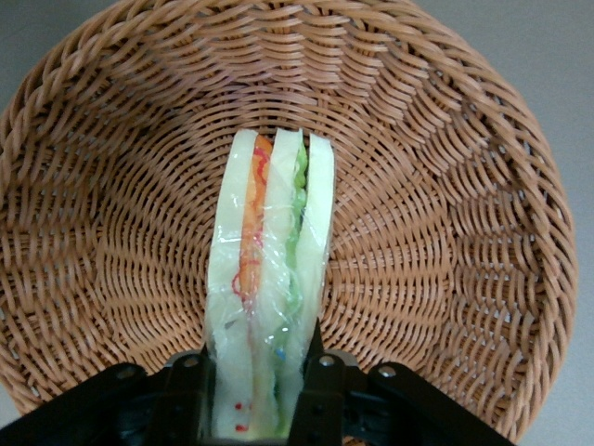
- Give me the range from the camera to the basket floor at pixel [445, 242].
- Approx. 8.1 inches
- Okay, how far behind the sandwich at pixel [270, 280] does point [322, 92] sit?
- Approx. 2.0 inches
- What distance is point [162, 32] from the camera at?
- Approx. 6.2 inches
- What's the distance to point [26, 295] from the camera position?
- Approx. 7.6 inches
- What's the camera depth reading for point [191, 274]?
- Approx. 8.8 inches
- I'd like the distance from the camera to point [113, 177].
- Approx. 8.2 inches
